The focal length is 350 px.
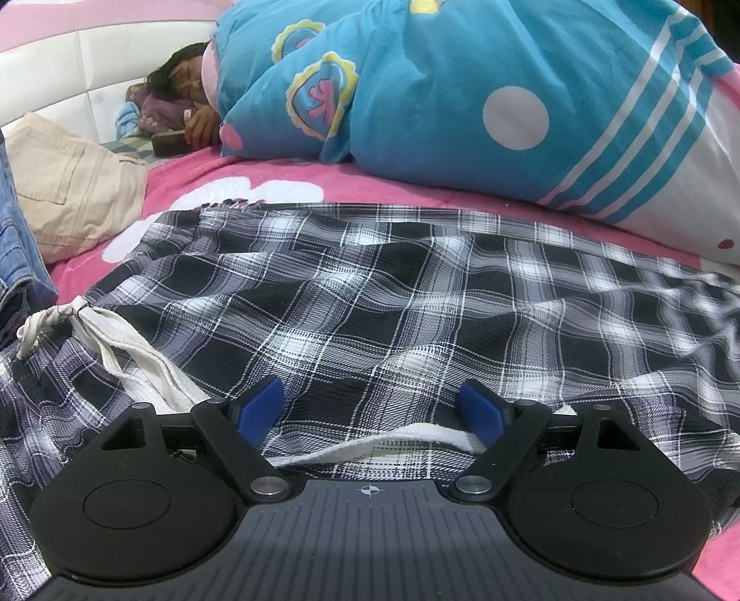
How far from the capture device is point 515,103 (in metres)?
0.241

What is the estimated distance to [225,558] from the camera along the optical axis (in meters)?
0.042

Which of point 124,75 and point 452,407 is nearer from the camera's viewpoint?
point 452,407

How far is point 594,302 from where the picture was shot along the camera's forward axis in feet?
0.643

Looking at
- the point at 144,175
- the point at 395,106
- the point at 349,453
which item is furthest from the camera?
the point at 144,175

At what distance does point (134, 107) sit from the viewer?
63.0 cm

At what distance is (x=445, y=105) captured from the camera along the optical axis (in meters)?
0.281

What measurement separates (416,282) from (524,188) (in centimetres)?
17.3

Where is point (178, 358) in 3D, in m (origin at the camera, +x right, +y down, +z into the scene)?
(-0.098, 0.027, 0.155)

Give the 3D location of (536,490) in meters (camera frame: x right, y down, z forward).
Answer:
(0.033, 0.037, 0.057)

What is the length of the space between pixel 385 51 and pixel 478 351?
356 millimetres

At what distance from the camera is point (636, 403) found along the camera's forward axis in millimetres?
131

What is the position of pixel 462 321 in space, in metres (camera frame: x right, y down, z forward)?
(0.050, 0.009, 0.183)

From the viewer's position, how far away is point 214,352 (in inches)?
6.28

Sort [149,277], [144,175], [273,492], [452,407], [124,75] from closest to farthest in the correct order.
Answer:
[273,492]
[452,407]
[149,277]
[144,175]
[124,75]

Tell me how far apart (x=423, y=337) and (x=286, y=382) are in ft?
0.233

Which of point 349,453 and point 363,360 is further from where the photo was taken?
point 363,360

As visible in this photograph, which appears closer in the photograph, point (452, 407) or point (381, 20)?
point (452, 407)

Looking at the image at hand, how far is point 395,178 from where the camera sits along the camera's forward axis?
14.57 inches

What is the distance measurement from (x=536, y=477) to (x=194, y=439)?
0.295 feet

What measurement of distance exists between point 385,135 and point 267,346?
274mm

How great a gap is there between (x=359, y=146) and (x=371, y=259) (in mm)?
218

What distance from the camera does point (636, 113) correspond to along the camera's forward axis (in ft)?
0.620
